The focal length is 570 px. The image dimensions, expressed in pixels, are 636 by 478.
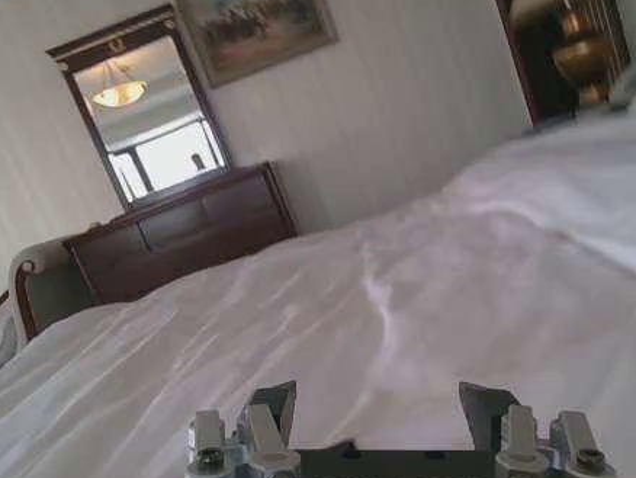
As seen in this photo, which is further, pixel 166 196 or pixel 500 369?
pixel 166 196

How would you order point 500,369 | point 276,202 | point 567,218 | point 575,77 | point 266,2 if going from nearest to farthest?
point 500,369 < point 567,218 < point 575,77 < point 276,202 < point 266,2

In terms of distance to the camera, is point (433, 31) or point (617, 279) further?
point (433, 31)

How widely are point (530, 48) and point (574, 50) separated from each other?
1.167 meters

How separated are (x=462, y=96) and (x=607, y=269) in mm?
2991

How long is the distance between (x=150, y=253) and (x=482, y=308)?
2660mm

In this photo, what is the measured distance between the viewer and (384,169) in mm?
3380

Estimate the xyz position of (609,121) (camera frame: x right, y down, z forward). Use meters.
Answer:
(0.515, -0.208, 0.983)

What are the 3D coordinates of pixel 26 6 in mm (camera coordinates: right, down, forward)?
(-1585, -1267, 3258)

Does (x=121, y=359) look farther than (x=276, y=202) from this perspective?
No

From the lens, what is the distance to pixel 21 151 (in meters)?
3.350

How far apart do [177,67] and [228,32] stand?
34.5 cm

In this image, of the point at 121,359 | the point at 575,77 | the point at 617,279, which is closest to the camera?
the point at 617,279

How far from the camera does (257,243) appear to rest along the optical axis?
2979 mm

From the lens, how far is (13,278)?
2718 mm

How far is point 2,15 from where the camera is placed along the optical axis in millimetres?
3262

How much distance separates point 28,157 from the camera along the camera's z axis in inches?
132.08

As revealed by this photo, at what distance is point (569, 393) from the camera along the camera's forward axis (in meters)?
0.325

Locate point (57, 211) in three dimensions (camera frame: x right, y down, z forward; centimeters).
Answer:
(-150.5, -15.6, 339.3)

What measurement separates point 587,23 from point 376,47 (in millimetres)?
1431

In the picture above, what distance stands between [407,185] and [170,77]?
1.477 meters

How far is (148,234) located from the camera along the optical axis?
2967 mm

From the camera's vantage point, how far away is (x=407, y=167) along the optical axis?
132.96 inches
